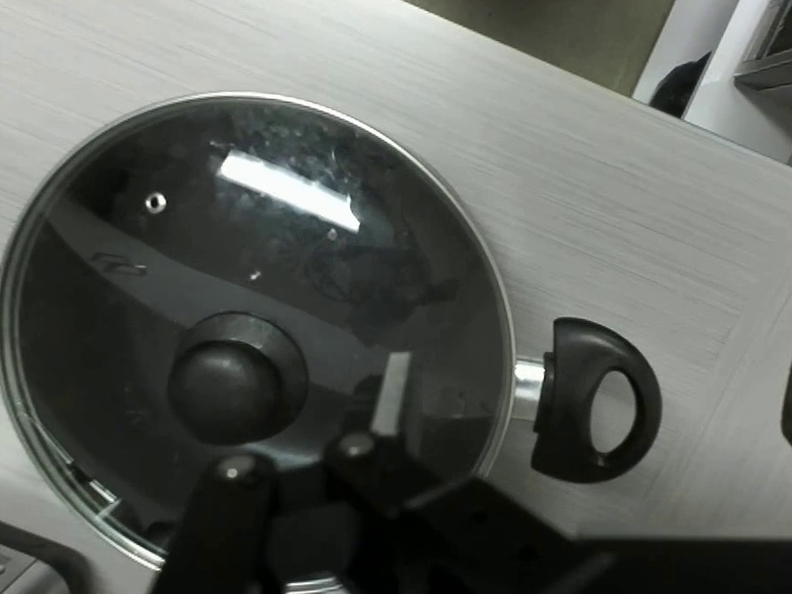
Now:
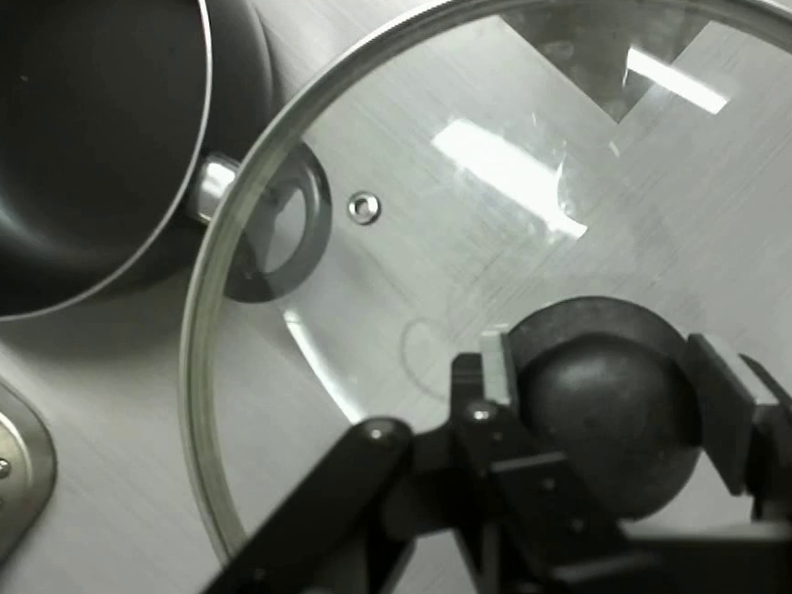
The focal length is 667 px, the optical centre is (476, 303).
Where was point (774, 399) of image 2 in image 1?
on the gripper
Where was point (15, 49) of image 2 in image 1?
hidden
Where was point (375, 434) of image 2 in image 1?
on the gripper
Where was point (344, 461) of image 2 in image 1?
on the gripper
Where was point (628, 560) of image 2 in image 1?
on the gripper
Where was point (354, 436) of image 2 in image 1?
on the gripper
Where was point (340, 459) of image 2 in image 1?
on the gripper
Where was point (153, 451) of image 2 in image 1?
out of view
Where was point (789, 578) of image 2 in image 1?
on the gripper
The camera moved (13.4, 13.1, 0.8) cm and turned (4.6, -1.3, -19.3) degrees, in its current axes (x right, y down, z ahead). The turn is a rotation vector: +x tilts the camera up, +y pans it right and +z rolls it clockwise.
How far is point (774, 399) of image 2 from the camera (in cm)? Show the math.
In image 1: it moves with the camera, so can't triangulate
Depth by eye ≈ 13.3 cm
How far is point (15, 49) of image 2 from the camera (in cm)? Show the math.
In image 1: hidden, so can't triangulate
Depth by eye ≈ 41.3 cm
